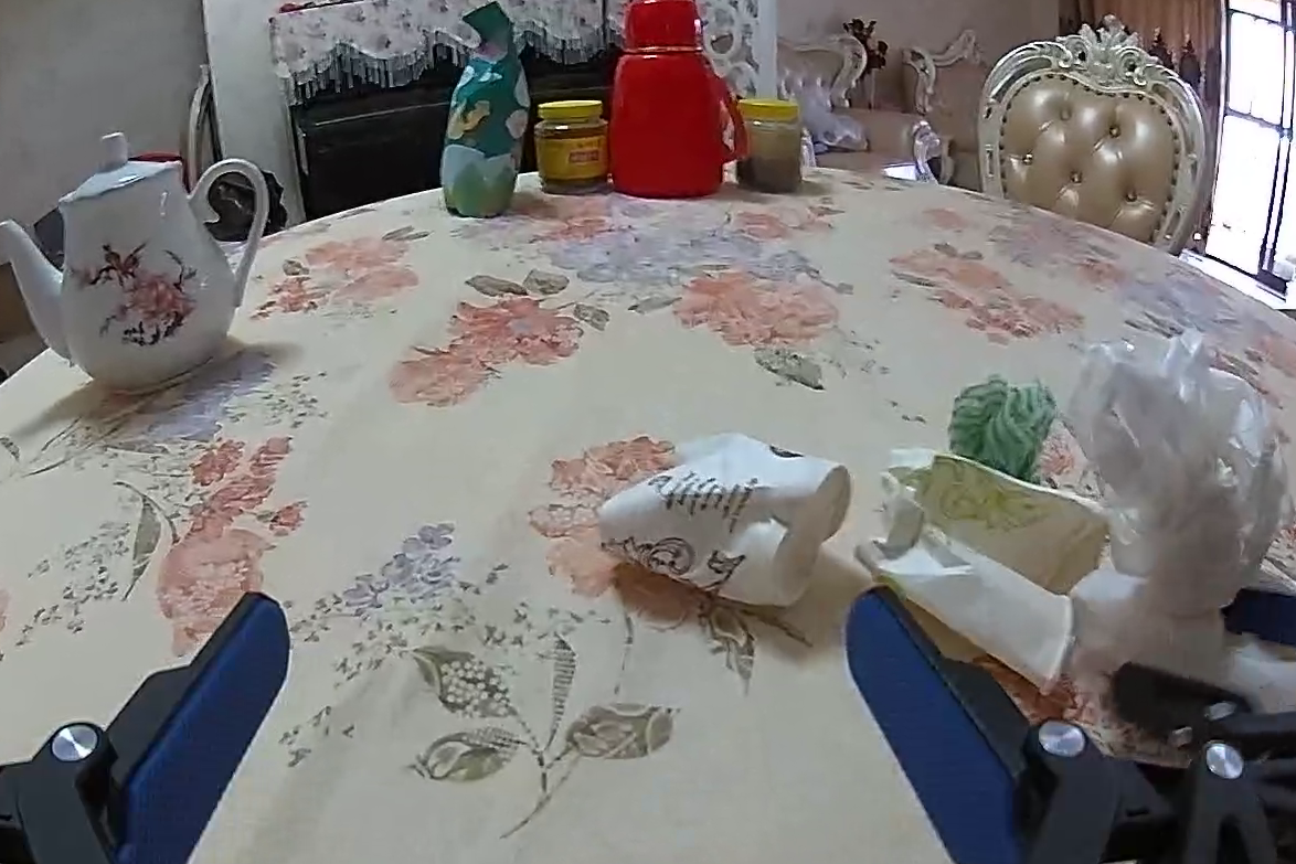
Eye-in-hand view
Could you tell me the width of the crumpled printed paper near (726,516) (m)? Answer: 0.068
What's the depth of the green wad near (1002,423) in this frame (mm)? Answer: 199
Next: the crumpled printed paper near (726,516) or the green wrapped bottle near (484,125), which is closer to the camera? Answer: crumpled printed paper
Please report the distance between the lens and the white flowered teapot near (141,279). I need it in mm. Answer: 349
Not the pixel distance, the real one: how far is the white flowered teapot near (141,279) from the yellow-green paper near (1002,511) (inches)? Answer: 17.6
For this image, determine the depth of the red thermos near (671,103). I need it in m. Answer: 0.707
